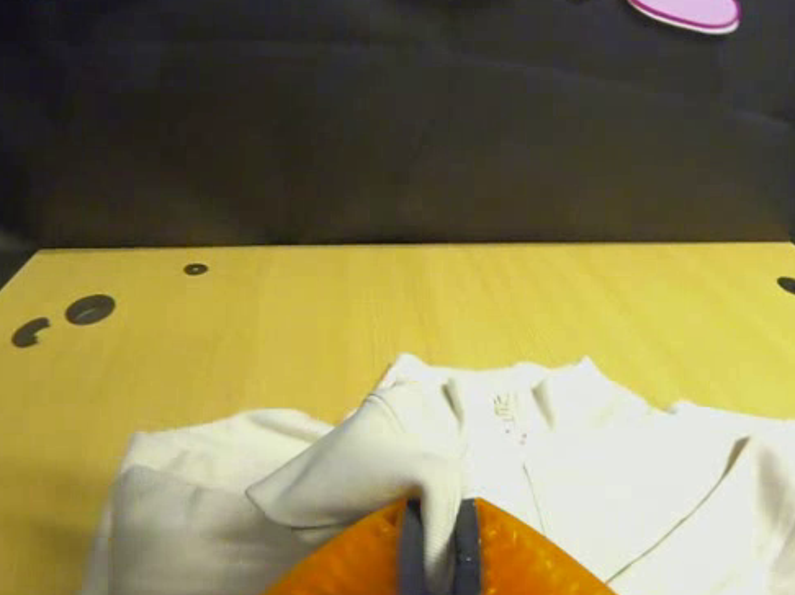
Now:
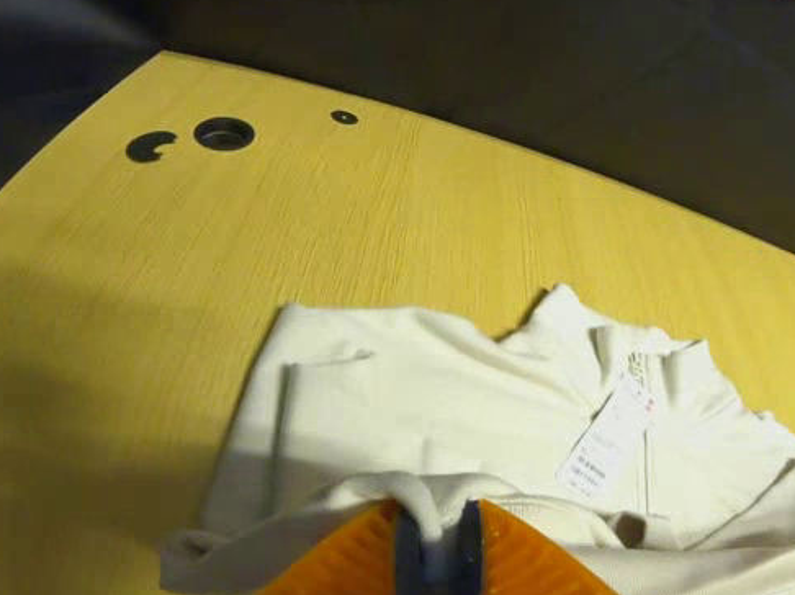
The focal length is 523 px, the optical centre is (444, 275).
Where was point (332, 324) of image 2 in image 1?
[174, 442]
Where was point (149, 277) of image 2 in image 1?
[37, 435]
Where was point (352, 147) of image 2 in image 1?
[203, 292]
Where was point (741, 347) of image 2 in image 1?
[647, 349]
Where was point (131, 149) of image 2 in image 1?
[15, 338]
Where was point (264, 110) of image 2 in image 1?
[123, 281]
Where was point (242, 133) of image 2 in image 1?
[106, 305]
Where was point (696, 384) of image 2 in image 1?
[580, 402]
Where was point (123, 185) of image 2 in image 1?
[10, 368]
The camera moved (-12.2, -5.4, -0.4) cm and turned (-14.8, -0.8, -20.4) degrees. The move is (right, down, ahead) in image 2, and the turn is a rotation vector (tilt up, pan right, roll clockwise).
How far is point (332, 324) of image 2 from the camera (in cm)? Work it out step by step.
In image 1: (174, 442)
Lens distortion: too large to triangulate
Depth by eye ≈ 31.5 cm
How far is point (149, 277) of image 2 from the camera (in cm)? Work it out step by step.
In image 1: (37, 435)
Lens distortion: too large to triangulate
Depth by eye ≈ 30.4 cm
